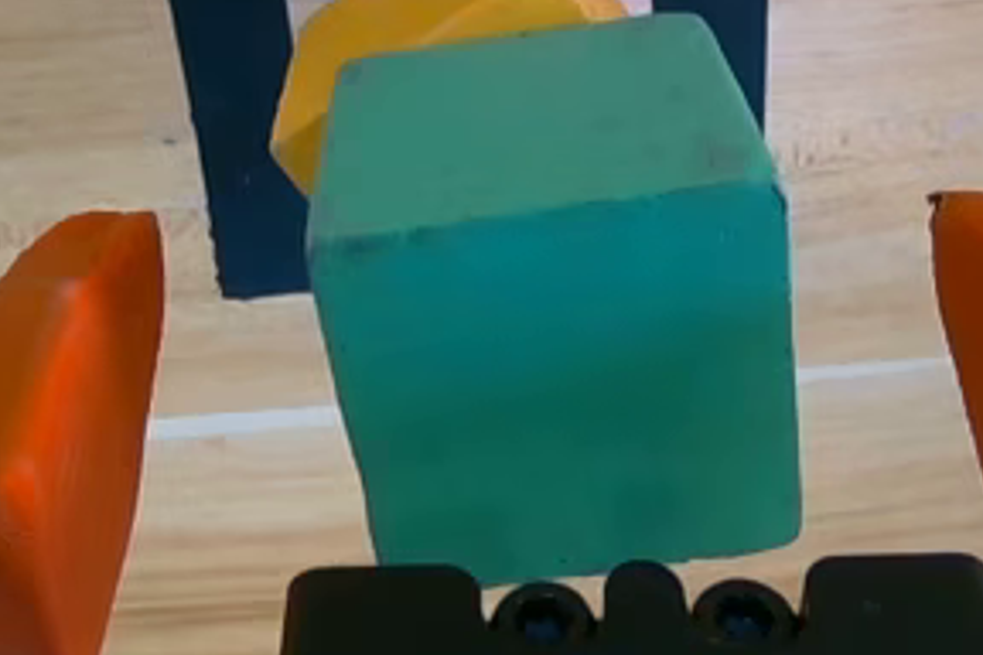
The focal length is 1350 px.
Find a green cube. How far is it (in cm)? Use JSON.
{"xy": [551, 220], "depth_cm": 11.3}
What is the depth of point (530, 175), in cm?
11.8
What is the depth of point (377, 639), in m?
0.080
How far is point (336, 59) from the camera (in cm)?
15.5
